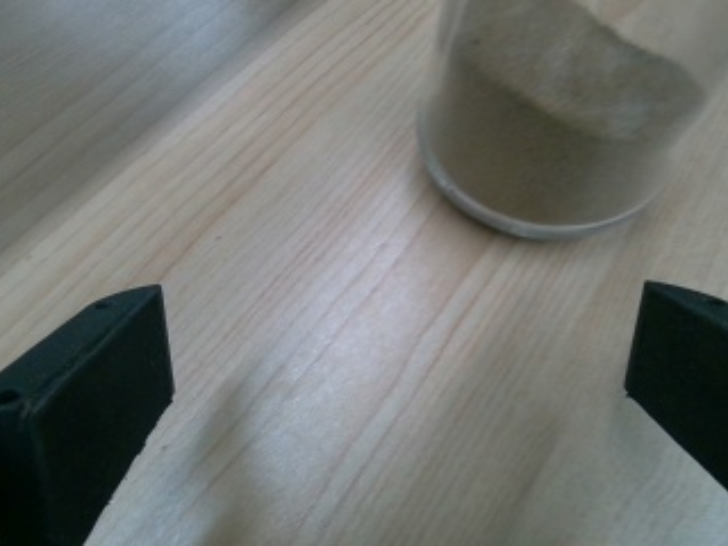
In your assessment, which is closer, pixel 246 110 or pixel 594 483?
pixel 594 483

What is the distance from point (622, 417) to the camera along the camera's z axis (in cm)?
14.3

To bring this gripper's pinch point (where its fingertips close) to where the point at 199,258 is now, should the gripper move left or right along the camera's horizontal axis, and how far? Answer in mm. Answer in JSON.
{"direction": "left", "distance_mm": 61}

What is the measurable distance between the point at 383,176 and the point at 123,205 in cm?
9.5

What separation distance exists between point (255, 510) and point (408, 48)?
18.7 centimetres

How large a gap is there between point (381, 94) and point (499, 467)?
0.477ft

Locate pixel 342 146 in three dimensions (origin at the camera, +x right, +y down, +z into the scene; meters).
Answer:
(-0.008, -0.048, 0.189)

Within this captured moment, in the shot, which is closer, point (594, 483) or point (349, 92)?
point (594, 483)

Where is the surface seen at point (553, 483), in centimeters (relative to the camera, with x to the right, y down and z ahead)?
(5.1, 5.7, 13.5)

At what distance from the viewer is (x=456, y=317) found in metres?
0.156

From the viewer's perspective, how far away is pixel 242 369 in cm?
14.7

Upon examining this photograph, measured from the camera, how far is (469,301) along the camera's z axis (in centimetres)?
15.9

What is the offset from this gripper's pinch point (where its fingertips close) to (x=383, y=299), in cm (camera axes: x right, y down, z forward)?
(0.1, 0.1, 4.5)

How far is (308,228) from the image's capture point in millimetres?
172

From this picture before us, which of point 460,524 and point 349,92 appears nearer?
point 460,524

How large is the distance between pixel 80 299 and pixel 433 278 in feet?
0.380

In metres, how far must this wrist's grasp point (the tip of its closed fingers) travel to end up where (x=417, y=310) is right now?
0.045

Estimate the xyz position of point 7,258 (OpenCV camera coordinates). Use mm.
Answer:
(-124, -5, 166)

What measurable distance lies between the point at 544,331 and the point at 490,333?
17mm

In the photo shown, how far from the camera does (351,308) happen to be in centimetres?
15.7

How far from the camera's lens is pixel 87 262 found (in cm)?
16.4

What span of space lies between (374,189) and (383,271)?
0.034 meters

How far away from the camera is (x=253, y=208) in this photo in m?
0.175

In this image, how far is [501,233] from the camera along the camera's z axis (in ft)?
0.561

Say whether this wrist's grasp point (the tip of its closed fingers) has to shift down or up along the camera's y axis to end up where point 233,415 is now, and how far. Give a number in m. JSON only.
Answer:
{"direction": "down", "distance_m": 0.033}
